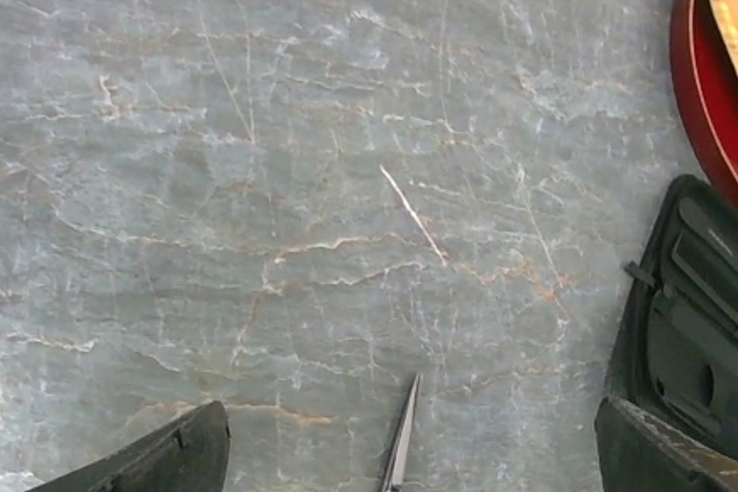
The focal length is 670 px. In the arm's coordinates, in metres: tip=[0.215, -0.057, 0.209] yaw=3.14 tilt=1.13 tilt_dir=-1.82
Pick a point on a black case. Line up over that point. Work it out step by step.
Black case: at (732, 350)
Spot straight below the gripper: (227, 442)
Gap right in the picture ≈ 0.366 m
Gap up in the picture ≈ 0.071 m
Picture right, in the arm's axes = (cos(yaw), sin(yaw)) = (cos(3.14), sin(3.14)) = (-1.000, 0.002)
Picture up, in the arm's axes = (-sin(yaw), cos(yaw)) = (-0.002, -1.000)
Move = gap right * picture right + gap up * picture up = 0.366 * (-1.000, 0.002) + 0.071 * (-0.002, -1.000) = (-0.366, -0.070) m
Target = tip + move = (0.215, -0.057) + (-0.366, -0.070) = (-0.151, -0.127) m
Length of the move = sqrt((-0.366)^2 + (-0.070)^2) = 0.373 m
Lined up before the move (within 0.02 m)? 0.373 >= 0.02, so no
